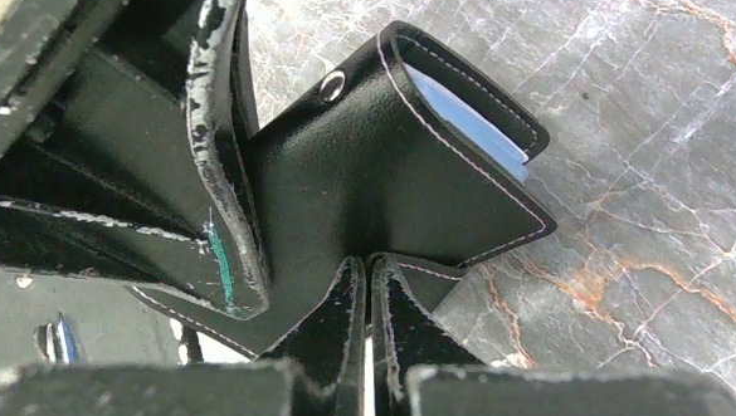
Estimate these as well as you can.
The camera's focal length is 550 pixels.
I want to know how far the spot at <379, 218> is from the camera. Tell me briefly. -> Depth: 126 mm.
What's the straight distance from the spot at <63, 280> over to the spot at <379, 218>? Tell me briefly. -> Estimated: 189 mm.
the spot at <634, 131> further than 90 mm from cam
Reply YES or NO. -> YES.
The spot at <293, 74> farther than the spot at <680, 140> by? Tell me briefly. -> My estimate is 69 mm.
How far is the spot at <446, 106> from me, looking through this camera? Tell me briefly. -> Looks like 122 mm.
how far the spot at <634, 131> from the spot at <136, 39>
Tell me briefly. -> Approximately 130 mm.
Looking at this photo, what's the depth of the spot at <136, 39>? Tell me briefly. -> I'd estimate 81 mm.
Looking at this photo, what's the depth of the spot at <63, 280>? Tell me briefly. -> 248 mm.
